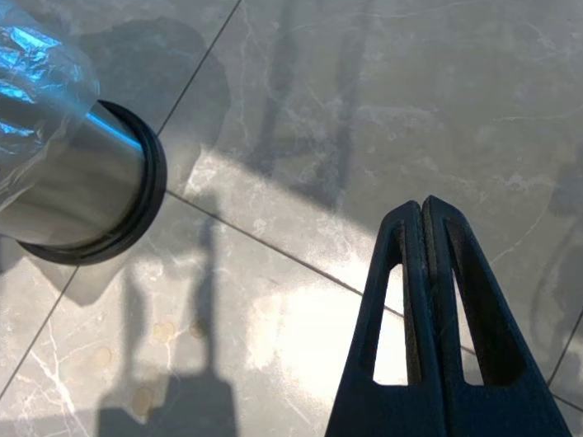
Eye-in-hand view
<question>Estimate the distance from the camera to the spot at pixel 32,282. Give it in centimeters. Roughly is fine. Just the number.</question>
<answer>76</answer>
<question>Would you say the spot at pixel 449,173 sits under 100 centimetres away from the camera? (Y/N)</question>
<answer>Y.</answer>
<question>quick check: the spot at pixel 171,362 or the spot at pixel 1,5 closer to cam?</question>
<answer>spot at pixel 1,5</answer>
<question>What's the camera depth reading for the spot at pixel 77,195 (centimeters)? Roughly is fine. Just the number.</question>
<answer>62</answer>
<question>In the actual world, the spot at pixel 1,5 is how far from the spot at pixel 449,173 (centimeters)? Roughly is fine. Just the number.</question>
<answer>48</answer>
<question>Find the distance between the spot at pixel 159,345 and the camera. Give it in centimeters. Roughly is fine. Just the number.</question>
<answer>69</answer>
